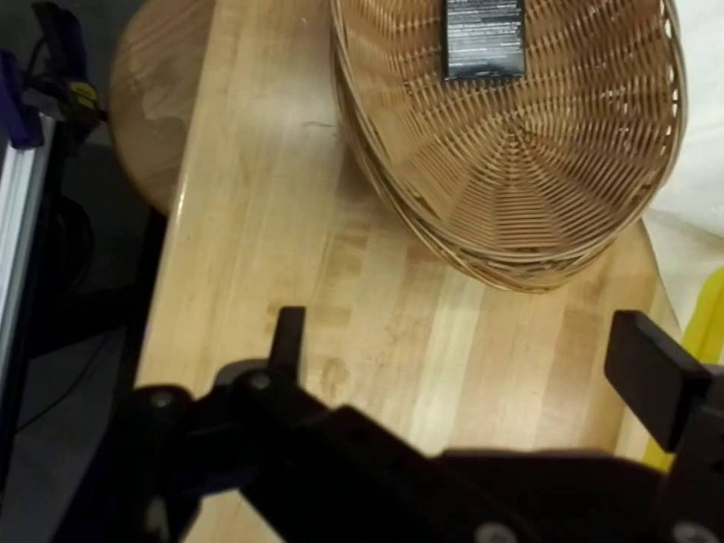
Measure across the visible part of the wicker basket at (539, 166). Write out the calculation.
Actual size: about 16.9 cm
Edge pixels: (351, 146), (679, 146)
Size in pixels = 679 - 351 = 328 px
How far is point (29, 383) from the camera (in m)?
1.299
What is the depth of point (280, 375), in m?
0.119
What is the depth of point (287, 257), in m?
0.354
